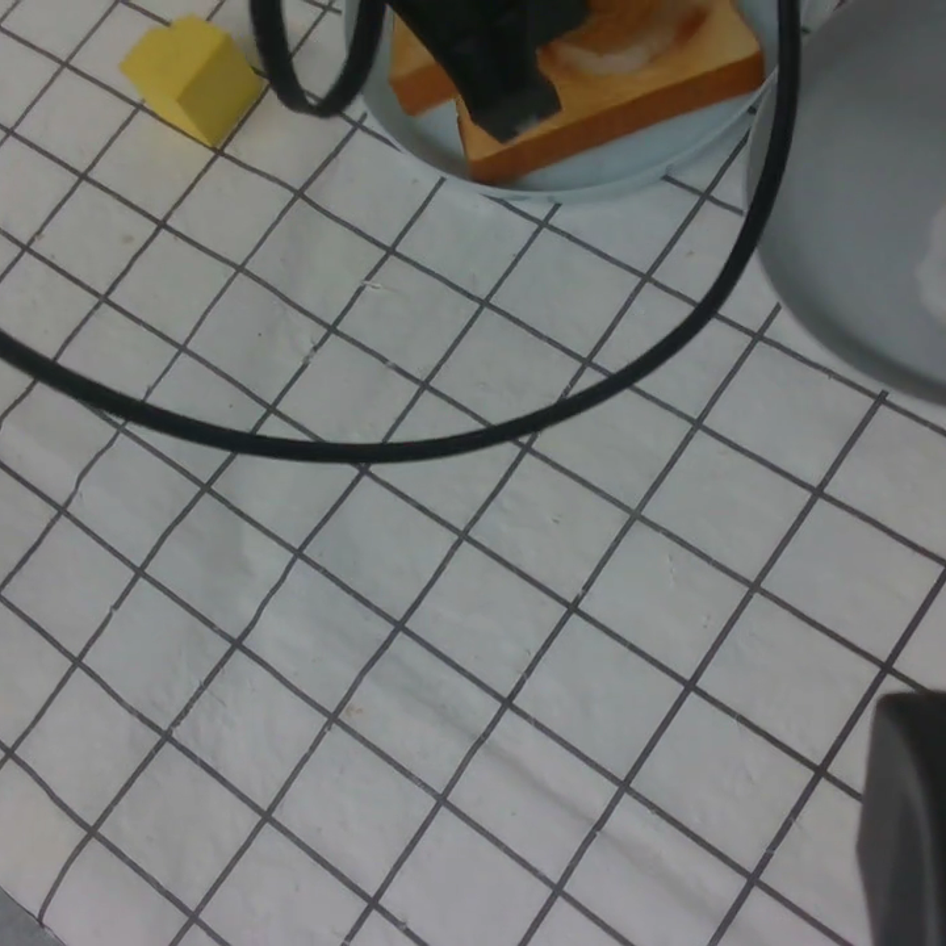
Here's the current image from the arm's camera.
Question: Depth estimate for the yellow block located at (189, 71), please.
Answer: About 19.1 in from the camera.

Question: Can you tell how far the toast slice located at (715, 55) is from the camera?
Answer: Roughly 17.4 in.

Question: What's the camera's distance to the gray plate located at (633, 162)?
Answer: I'd say 18.1 in.

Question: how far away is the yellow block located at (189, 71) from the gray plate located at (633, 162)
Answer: Roughly 7.2 in in a straight line.

